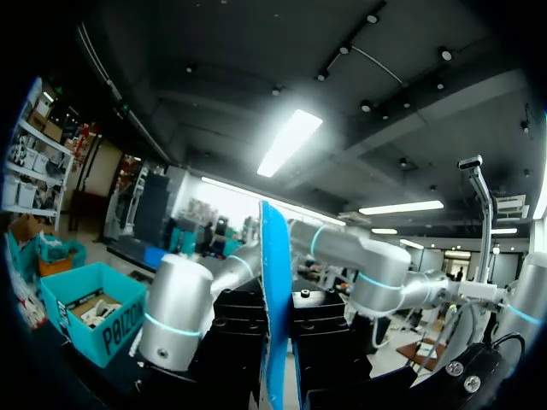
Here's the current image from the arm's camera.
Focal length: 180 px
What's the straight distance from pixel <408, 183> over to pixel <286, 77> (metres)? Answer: 3.56
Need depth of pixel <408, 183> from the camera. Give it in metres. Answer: 3.52
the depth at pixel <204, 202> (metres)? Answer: 5.91
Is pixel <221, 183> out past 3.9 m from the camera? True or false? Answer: True
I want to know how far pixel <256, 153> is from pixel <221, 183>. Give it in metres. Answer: 1.88
